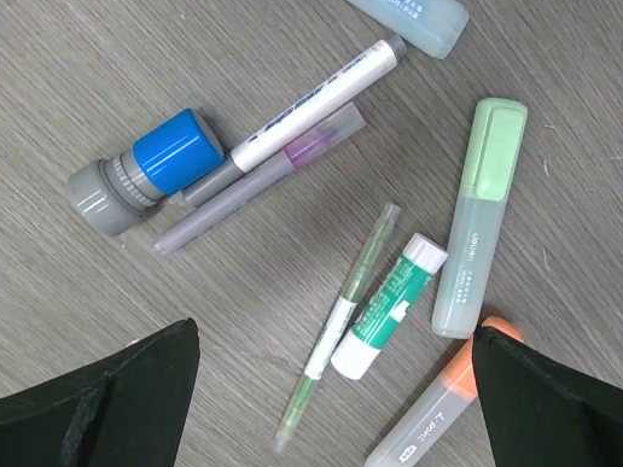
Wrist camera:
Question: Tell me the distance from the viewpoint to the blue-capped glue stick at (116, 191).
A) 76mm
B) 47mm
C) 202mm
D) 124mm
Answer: C

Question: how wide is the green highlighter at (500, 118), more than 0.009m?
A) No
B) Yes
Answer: B

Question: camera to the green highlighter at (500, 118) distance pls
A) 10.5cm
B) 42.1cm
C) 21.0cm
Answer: C

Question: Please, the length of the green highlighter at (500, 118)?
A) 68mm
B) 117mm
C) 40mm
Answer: B

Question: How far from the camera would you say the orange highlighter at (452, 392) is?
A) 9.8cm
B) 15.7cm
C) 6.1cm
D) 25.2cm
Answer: D

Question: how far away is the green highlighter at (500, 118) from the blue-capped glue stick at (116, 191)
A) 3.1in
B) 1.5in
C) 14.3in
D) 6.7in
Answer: D

